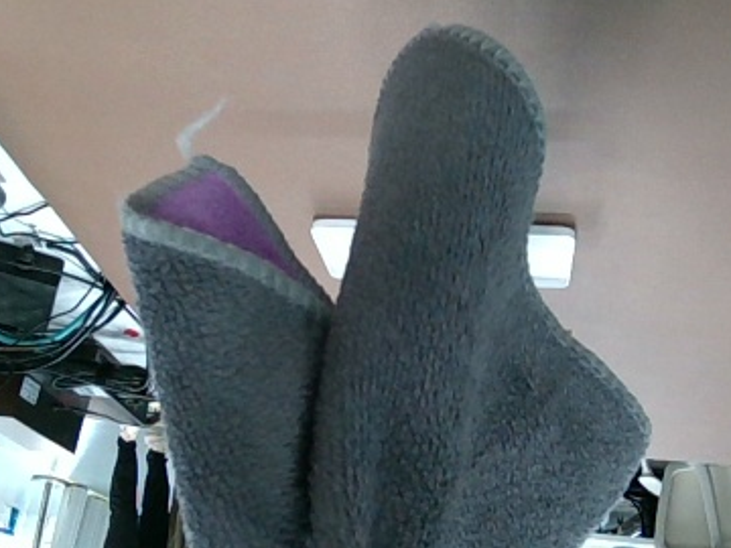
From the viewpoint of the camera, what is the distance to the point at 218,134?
58.3 cm

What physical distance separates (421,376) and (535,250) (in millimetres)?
507

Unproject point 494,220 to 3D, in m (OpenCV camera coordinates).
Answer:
(0.029, -0.012, 0.174)

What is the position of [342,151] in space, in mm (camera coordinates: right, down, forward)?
(-16, -89, 585)

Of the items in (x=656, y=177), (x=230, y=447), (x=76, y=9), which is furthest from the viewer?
(x=656, y=177)

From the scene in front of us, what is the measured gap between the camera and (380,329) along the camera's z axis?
16.5cm

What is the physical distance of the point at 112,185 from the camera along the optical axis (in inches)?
26.00

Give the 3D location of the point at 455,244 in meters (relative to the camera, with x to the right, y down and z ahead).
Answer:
(0.020, -0.006, 0.170)

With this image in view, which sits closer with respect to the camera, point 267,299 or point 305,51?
point 267,299

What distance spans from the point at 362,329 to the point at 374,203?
1.20 inches

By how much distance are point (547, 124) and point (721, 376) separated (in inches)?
18.36

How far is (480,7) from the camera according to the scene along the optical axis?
454 mm

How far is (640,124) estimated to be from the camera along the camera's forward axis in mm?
520

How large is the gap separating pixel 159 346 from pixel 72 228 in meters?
0.618

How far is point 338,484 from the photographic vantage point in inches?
6.16

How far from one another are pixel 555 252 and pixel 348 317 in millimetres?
506

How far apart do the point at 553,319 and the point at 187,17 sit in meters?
0.369

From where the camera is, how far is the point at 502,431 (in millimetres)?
180

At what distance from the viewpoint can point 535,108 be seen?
0.185 m

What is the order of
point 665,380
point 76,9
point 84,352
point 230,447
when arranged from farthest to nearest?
point 84,352, point 665,380, point 76,9, point 230,447

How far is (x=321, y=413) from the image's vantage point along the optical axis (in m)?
0.165

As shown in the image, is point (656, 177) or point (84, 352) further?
point (84, 352)

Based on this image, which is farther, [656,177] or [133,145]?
[133,145]
